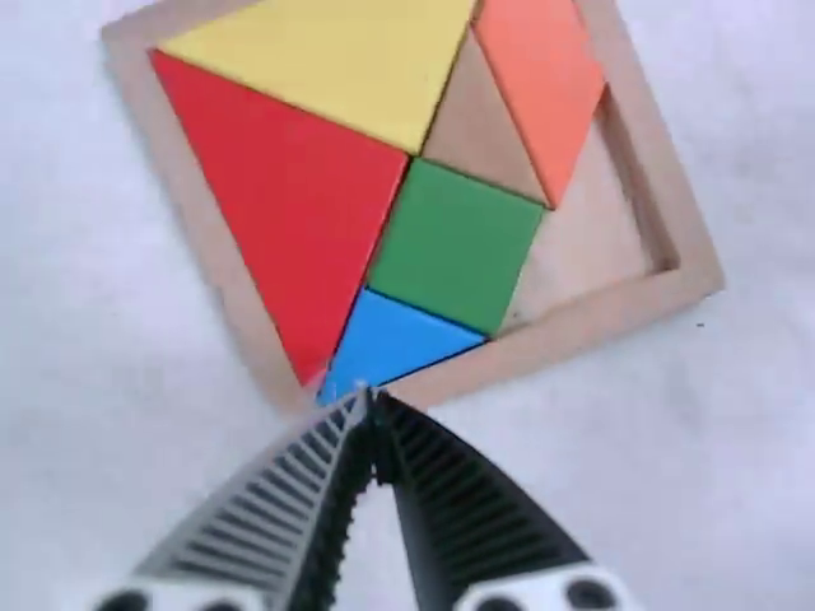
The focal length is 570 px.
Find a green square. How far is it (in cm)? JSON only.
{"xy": [459, 243], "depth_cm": 14.6}
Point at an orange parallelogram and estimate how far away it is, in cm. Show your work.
Location: (541, 77)
Edge pixels: (507, 108), (598, 69)
Size in the image = sqrt((598 - 507)^2 + (108 - 69)^2) = 99 px
Real size: about 2.4 cm
Depth = focal length * real size / size in the image = 570 * 2.4 / 99 = 13.8 cm
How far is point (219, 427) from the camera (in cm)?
15.9
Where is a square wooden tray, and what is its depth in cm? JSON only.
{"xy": [611, 320], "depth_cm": 14.9}
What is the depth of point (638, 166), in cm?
14.5
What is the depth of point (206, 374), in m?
0.159
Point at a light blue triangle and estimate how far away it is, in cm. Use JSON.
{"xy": [389, 345], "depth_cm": 14.9}
